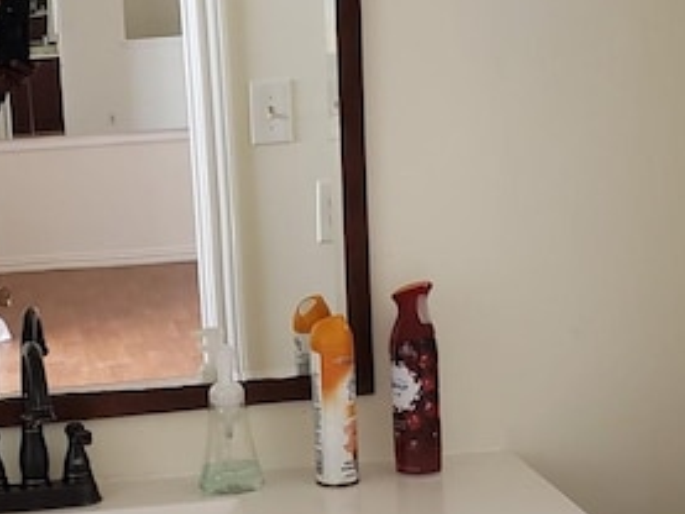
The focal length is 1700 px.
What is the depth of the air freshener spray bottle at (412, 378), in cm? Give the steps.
Edge pixels: (413, 282), (418, 475)
Real size ≈ 25.1 cm
Apparent size = sqrt((418 - 413)^2 + (475 - 282)^2) = 193 px
Distance from the camera = focal length * real size / apparent size = 1700 * 25.1 / 193 = 221.1 cm
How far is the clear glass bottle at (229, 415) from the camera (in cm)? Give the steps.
Edge pixels: (219, 330), (219, 496)
Real size ≈ 21.6 cm
Apparent size = 496 - 330 = 166 px
Distance from the camera = focal length * real size / apparent size = 1700 * 21.6 / 166 = 221.2 cm
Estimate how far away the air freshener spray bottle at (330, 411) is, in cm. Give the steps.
Edge pixels: (330, 313), (338, 487)
Real size ≈ 22.3 cm
Apparent size = sqrt((338 - 330)^2 + (487 - 313)^2) = 174 px
Distance from the camera = focal length * real size / apparent size = 1700 * 22.3 / 174 = 217.9 cm
